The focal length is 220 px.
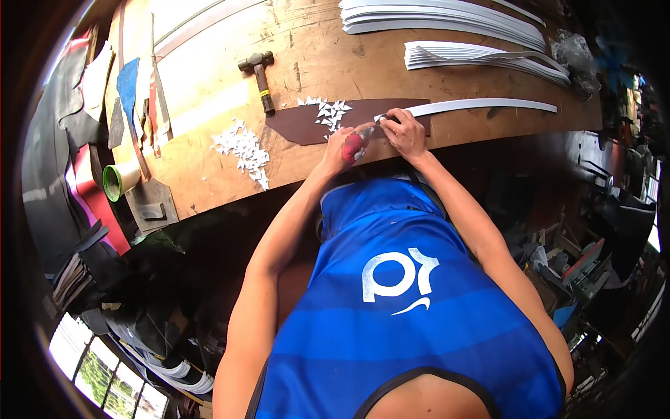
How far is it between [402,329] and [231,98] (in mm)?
592

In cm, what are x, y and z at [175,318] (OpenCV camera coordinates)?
(-129.1, 81.8, 107.4)

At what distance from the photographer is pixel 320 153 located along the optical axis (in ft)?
1.70

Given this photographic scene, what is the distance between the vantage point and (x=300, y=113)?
1.554 ft

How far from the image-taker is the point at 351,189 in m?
0.52

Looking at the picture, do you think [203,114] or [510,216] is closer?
[203,114]

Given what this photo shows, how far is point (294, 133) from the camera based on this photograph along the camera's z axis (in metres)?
0.49

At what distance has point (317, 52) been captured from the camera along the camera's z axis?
41.2cm

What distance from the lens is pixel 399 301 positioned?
229mm

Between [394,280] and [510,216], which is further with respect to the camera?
[510,216]

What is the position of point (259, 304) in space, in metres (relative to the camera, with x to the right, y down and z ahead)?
(-0.114, 0.123, 0.244)

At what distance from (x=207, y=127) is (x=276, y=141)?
21.1cm

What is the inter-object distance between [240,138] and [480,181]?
5.319 feet

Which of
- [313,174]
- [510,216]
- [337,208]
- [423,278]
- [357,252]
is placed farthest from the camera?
[510,216]

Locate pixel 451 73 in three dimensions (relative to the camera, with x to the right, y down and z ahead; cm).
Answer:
(27.9, -36.4, 43.5)

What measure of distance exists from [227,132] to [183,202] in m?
0.27

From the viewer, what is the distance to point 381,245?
31.9 centimetres

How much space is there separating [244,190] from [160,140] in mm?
350

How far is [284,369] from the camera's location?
0.15 m

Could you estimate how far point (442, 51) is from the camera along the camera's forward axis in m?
0.39

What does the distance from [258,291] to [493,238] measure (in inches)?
14.59

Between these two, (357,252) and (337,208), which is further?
(337,208)

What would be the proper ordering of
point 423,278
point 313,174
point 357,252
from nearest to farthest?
point 423,278 < point 357,252 < point 313,174
